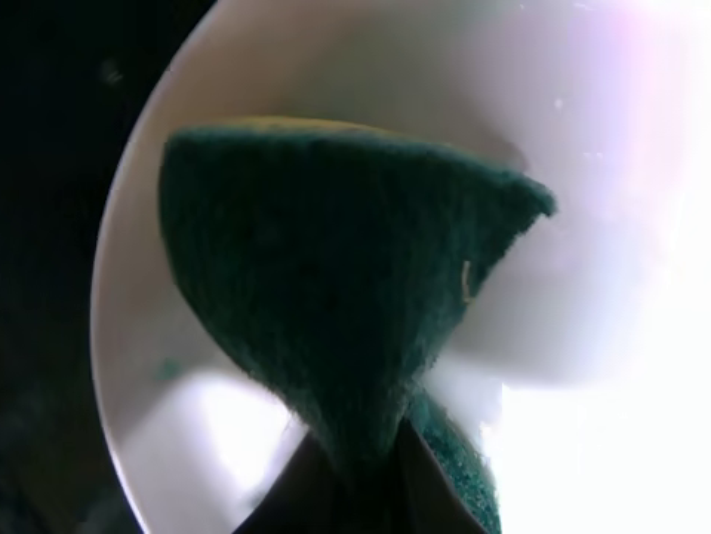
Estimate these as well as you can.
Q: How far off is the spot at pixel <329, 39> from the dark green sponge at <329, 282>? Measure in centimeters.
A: 4.4
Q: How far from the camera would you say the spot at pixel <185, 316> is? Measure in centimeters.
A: 10.5
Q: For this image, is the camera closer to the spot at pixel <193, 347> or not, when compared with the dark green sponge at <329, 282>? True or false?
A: False
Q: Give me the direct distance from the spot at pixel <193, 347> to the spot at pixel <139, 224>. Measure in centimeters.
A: 2.9
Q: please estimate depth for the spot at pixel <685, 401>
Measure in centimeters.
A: 9.9
